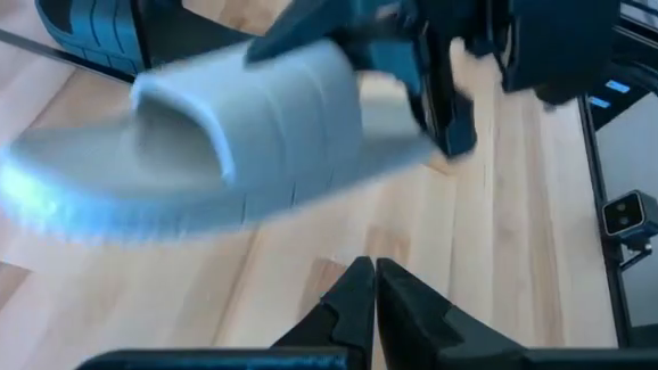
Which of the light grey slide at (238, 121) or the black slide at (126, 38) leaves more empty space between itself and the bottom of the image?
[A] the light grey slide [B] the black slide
[B] the black slide
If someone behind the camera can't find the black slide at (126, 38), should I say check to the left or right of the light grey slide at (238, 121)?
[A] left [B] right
[A] left
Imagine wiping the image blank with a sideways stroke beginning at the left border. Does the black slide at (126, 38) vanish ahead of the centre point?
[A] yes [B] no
[A] yes
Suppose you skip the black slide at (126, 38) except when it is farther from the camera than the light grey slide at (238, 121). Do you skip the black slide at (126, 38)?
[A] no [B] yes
[A] no
